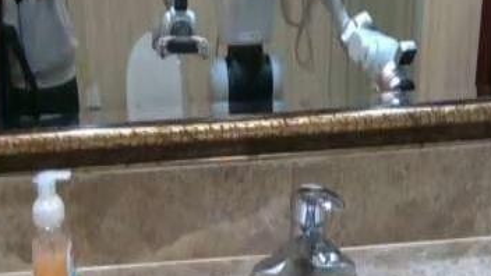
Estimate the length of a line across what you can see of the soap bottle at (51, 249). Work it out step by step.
Physical size: about 4.7 cm
Edge pixels: (32, 252), (71, 248)
Size in the image = sqrt((71 - 32)^2 + (252 - 248)^2) = 39 px
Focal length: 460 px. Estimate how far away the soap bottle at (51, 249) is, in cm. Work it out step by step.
Distance from the camera = focal length * physical size / size in the image = 460 * 4.7 / 39 = 55.4 cm
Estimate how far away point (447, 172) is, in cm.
72.9
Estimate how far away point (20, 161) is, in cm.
63.7
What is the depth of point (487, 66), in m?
1.847
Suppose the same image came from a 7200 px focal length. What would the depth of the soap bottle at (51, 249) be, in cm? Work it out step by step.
Distance from the camera = focal length * physical size / size in the image = 7200 * 4.7 / 39 = 867.7 cm
